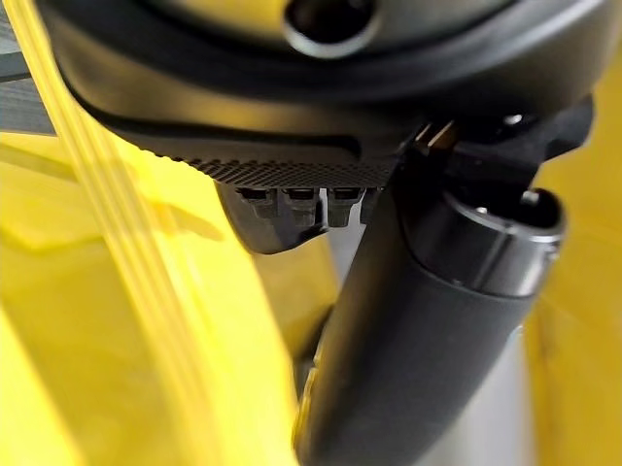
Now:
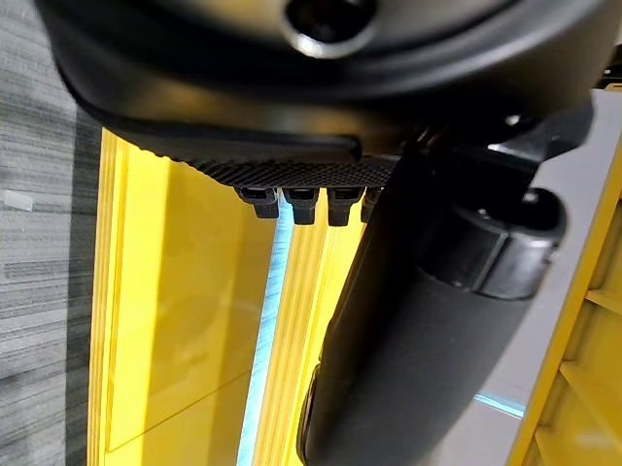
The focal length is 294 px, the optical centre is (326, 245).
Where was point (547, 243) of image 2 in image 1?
on the gripper
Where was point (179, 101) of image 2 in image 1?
on the gripper
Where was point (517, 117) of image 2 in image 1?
on the gripper
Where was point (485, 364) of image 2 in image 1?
on the gripper
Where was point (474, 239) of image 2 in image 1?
on the gripper
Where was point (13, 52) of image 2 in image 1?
out of view
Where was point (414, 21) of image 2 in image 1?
on the gripper
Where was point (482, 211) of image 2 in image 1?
on the gripper
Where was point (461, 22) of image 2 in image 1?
on the gripper
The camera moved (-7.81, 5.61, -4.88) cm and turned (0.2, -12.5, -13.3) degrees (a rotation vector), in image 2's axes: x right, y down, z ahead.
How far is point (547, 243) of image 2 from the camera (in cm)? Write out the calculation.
Same point in image 1: it moves with the camera, so can't triangulate
Depth ≈ 5.3 cm
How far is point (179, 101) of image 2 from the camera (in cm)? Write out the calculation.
Same point in image 1: it moves with the camera, so can't triangulate
Depth ≈ 5.2 cm
